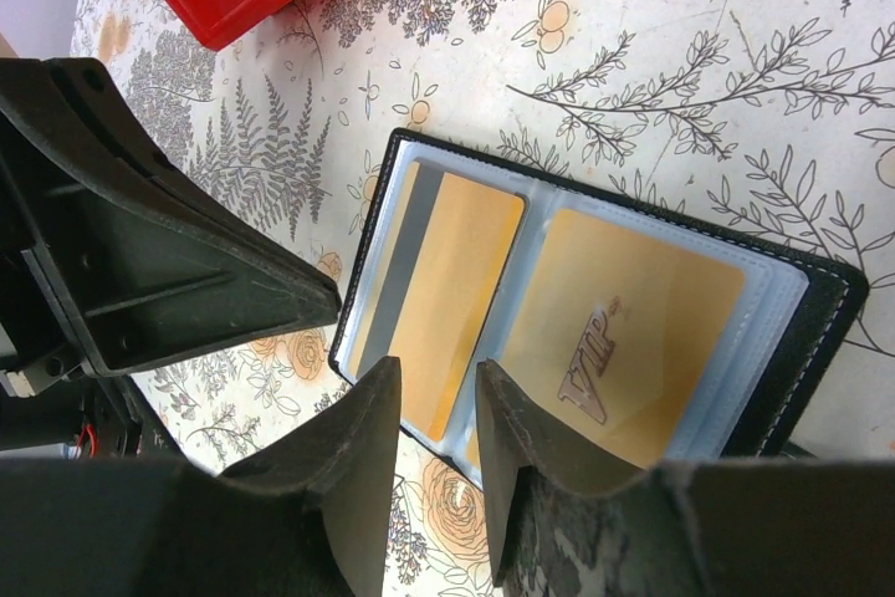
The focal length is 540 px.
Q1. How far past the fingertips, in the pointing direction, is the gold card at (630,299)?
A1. 1.1 cm

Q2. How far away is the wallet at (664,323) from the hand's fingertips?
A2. 6.1 cm

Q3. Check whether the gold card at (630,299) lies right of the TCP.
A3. yep

